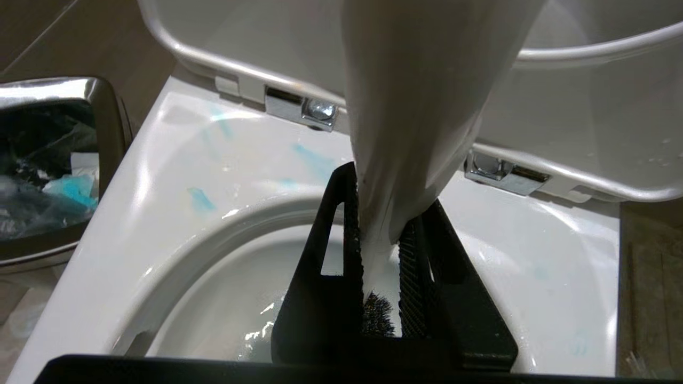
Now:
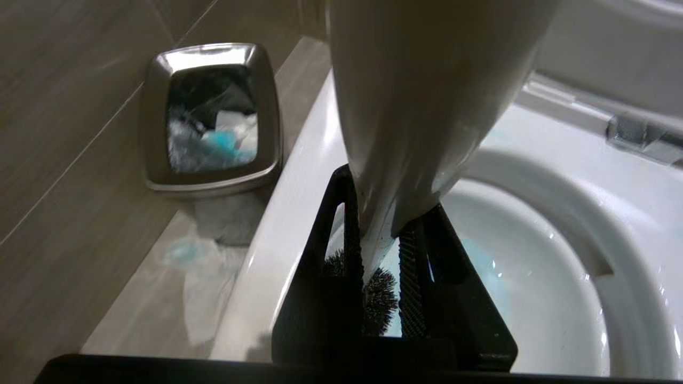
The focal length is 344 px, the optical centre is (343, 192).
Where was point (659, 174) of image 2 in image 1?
[518, 208]
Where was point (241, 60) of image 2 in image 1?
[81, 93]
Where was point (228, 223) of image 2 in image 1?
hidden
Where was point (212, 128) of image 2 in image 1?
[67, 172]
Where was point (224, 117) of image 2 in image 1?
[81, 159]
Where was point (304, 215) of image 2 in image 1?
[100, 308]
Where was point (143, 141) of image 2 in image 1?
out of view
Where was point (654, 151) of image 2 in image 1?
[510, 184]
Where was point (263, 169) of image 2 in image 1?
hidden
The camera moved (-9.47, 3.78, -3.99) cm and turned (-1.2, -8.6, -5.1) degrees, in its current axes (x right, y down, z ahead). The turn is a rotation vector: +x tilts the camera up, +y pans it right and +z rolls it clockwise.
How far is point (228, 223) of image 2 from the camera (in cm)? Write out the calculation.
Match in image 1: hidden, so can't triangulate
Depth ≈ 55.3 cm
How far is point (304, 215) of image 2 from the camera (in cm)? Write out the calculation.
Match in image 1: (100, 308)
Lens distortion: small
Without the rotation = (100, 308) rotated by (1.2, 8.6, 5.1) degrees = (164, 272)
Parallax in x = 164 − 304 = -140 px
Pixels from centre = 164 − 343 = -179 px
Depth = (focal length × move right − pixels from centre × move ahead) / parallax = (344 × (-9.47) − (-179) × (-3.99)) / (-140) = (-3257.68 − 714.21) / (-140) = -3971.89 / (-140) = 28.4 cm
